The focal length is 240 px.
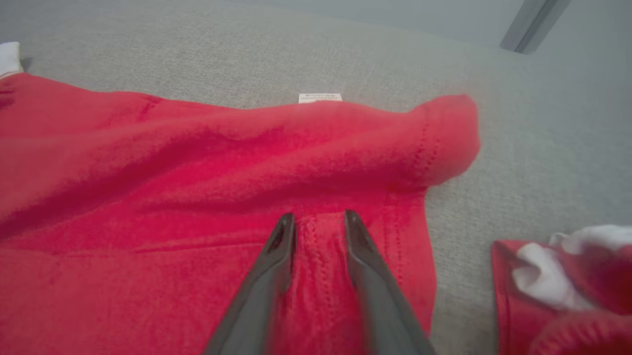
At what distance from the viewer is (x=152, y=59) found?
0.196 m

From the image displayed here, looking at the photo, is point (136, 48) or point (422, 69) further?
point (136, 48)

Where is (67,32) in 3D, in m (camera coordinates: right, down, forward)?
(-0.257, -0.172, 0.238)

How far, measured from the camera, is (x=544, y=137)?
0.468 ft

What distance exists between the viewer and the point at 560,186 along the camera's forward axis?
0.401 ft

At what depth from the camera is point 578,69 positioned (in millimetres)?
195

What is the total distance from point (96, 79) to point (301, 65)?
16.0 cm

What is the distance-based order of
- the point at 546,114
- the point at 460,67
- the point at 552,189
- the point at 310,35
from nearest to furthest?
the point at 552,189 → the point at 546,114 → the point at 460,67 → the point at 310,35

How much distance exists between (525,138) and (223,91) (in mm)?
195

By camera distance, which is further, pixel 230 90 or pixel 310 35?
pixel 310 35

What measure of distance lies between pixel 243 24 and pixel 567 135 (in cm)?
27.6

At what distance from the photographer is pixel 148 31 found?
0.231 meters

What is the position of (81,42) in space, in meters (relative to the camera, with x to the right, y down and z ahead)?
(-0.225, -0.149, 0.223)

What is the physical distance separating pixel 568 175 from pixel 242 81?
208mm

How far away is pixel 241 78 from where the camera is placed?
17.6 centimetres

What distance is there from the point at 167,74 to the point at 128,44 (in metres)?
0.083

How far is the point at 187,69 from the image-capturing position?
184 mm

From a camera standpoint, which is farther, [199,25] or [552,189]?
[199,25]

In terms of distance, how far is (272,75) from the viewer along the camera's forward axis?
177mm

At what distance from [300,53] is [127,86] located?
0.133 m

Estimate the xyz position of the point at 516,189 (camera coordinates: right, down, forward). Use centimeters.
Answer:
(10.3, -0.4, 12.1)

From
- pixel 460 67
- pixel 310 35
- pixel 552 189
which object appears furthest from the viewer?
pixel 310 35

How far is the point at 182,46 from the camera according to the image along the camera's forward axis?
208 mm
